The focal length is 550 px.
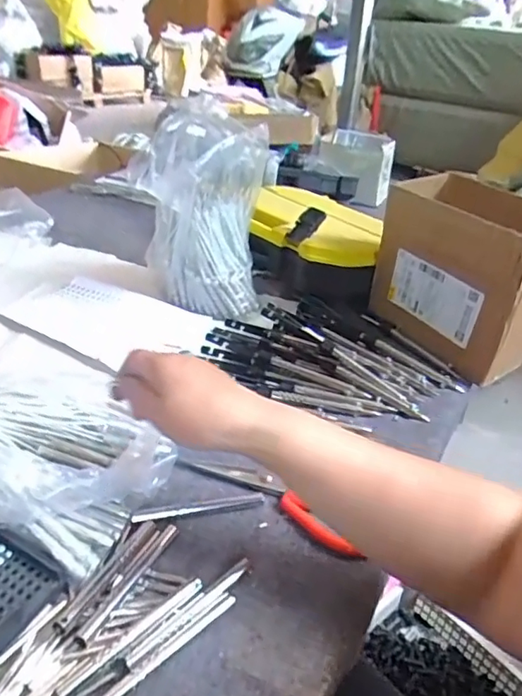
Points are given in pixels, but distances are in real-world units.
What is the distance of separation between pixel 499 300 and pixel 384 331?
168 mm

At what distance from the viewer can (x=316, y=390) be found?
60.2 centimetres

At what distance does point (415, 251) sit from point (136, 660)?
1.717ft

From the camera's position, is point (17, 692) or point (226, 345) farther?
point (226, 345)

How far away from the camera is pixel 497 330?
60.2cm

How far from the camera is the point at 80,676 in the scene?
34.2 cm

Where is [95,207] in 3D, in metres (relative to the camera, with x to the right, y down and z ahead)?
(-0.354, -0.302, 1.175)

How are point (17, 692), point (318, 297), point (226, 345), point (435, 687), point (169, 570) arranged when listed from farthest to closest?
point (435, 687) > point (318, 297) > point (226, 345) > point (169, 570) > point (17, 692)

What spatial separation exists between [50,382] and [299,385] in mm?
270

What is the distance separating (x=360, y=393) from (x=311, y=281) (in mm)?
194

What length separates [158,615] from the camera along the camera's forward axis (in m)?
0.378

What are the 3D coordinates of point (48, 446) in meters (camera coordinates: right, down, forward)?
(-0.183, 0.085, 0.472)

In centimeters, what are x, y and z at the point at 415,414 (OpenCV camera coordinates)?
(16.7, 7.1, 59.2)

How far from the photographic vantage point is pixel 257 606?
395 mm

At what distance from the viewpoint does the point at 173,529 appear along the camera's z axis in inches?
17.42

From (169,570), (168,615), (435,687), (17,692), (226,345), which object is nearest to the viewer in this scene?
(17,692)

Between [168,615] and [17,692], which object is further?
[168,615]

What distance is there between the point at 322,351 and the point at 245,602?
0.306 metres

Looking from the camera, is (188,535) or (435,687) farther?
(435,687)

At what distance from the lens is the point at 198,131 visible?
690mm

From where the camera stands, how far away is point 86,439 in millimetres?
488

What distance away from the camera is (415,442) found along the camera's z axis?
0.574 meters

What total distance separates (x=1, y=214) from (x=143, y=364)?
26.69 inches
